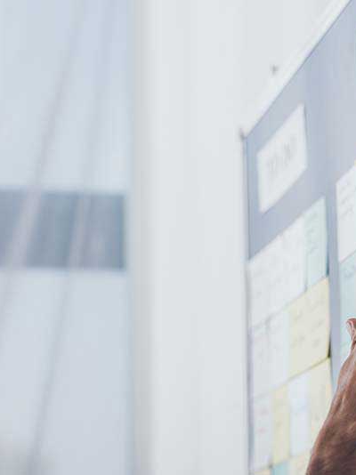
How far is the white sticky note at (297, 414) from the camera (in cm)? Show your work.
Edges: (299, 375), (302, 453)
Physical span ≈ 7.4 cm
Apparent span = √((302 - 299)² + (453 - 375)²) = 78 px
Focal length ≈ 1870 px
Depth = focal length × physical span / apparent span = 1870 × 7.4 / 78 = 177.4 cm
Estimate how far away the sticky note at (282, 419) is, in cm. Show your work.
Edges: (280, 386), (280, 462)
Physical span ≈ 7.4 cm
Apparent span = 462 - 386 = 76 px
Depth = focal length × physical span / apparent span = 1870 × 7.4 / 76 = 182.1 cm
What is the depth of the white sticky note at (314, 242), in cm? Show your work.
Edges: (314, 202), (316, 282)
Physical span ≈ 7.4 cm
Apparent span = √((316 - 314)² + (282 - 202)²) = 80 px
Depth = focal length × physical span / apparent span = 1870 × 7.4 / 80 = 173.0 cm
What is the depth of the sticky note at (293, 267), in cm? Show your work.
Edges: (294, 222), (294, 298)
Physical span ≈ 7.4 cm
Apparent span = 298 - 222 = 76 px
Depth = focal length × physical span / apparent span = 1870 × 7.4 / 76 = 182.1 cm
